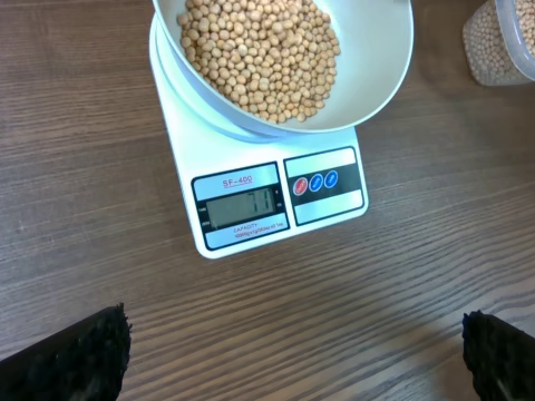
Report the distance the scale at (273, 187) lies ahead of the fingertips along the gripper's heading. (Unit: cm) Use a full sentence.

Along the gripper's pointing direction, the scale at (273, 187) lies ahead of the fingertips by 19.1cm.

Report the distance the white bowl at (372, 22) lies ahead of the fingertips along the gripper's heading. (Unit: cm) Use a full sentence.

Along the gripper's pointing direction, the white bowl at (372, 22) lies ahead of the fingertips by 23.0cm.

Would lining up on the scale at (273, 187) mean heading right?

no

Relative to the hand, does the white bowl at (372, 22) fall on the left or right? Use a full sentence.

To bring the tool in line with the white bowl at (372, 22), nudge it right.

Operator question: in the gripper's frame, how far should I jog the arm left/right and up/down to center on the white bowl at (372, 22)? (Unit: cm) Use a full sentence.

To center the white bowl at (372, 22) on the tool axis, the gripper moves 5.0cm right and 7.4cm up.

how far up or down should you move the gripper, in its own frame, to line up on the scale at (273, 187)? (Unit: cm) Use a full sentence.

The up/down offset of the scale at (273, 187) from the tool axis, in the gripper's own frame, is 4.4cm down.

